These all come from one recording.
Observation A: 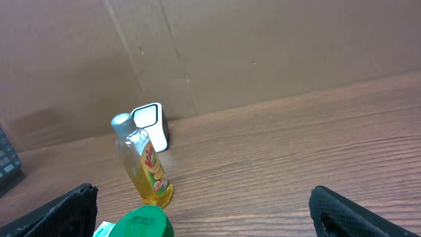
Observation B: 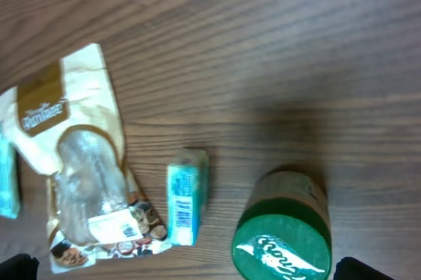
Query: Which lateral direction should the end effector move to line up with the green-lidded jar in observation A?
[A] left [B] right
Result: A
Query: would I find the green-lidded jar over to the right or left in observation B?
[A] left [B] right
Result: B
